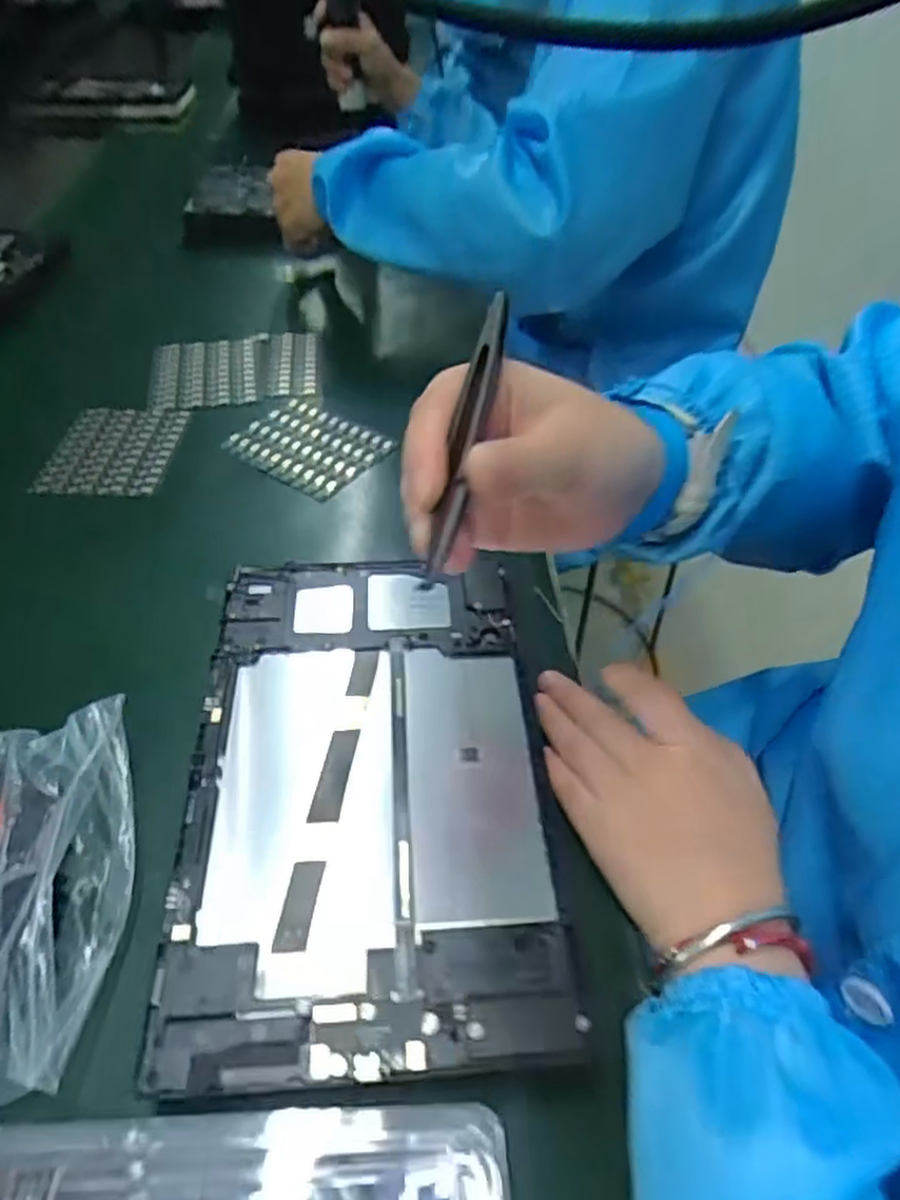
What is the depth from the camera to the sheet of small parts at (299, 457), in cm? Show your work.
Edges: (223, 447), (395, 443)
Physical size across the view: about 12.1 cm
Size in the image = sqrt((395 - 223)^2 + (447 - 443)^2) = 172 px
Focal length: about 730 px
Distance = focal length * physical size / size in the image = 730 * 12.1 / 172 = 51.4 cm
